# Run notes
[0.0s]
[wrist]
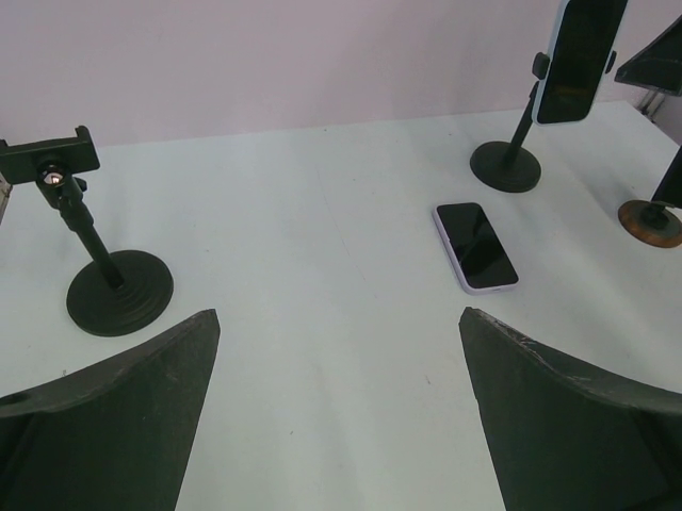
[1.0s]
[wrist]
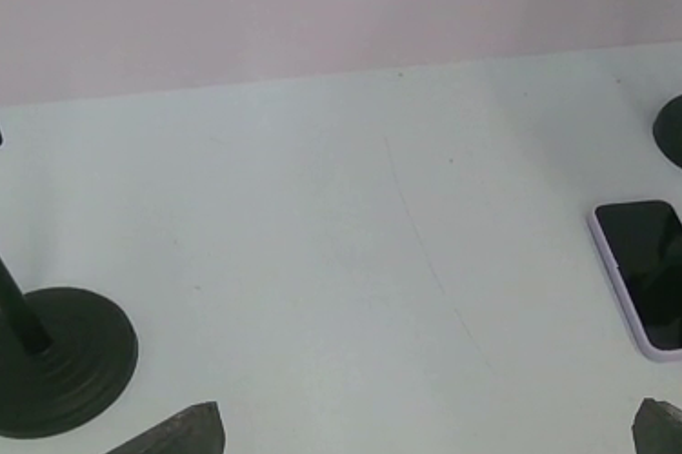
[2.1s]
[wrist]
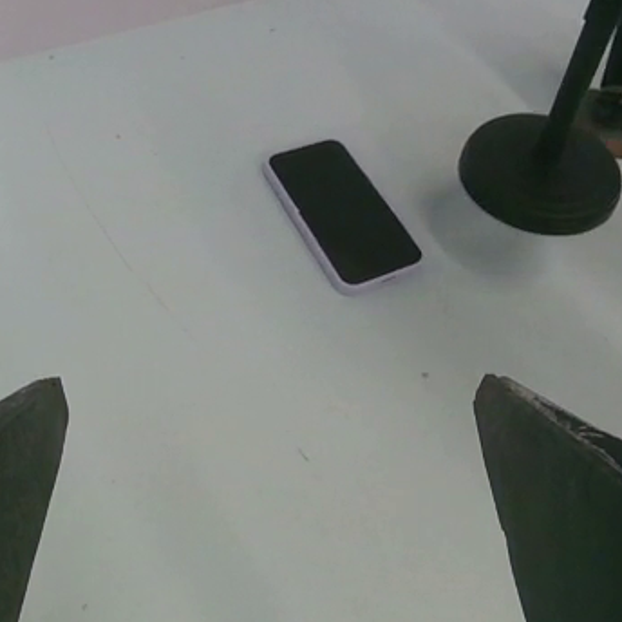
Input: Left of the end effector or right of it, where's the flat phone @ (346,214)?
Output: right
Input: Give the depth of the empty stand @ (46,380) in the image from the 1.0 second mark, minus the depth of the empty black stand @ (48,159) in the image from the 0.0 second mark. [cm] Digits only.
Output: 9.5
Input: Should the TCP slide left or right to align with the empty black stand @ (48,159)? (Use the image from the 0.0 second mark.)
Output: left
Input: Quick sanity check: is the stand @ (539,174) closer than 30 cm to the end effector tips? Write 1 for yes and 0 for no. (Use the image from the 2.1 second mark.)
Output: 0
